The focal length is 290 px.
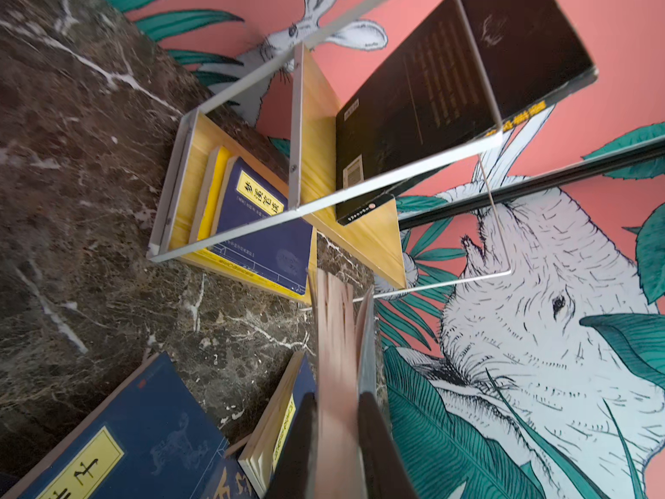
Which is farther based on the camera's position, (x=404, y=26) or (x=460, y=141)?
(x=404, y=26)

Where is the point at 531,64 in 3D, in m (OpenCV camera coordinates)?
(0.127, -0.110, 0.179)

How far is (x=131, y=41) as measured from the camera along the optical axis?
1.209 feet

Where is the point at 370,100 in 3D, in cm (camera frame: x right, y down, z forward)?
(4.0, -14.7, 30.1)

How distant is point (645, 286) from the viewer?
664 mm

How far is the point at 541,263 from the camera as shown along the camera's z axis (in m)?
0.78

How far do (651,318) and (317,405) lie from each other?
0.92 meters

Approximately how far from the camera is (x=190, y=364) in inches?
13.76

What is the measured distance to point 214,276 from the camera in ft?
1.33

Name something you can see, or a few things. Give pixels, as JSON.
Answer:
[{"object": "pink page block", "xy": [338, 342]}]

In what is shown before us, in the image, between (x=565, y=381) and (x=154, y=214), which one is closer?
(x=154, y=214)

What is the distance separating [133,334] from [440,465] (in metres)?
0.83

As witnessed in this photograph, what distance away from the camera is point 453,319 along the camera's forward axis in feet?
2.82

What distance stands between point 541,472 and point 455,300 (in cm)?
40.9

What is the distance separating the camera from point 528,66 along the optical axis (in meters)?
0.18

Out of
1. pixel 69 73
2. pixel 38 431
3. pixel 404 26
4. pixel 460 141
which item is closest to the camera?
pixel 460 141

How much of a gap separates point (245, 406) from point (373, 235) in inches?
11.04

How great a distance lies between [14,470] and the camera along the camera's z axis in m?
0.22
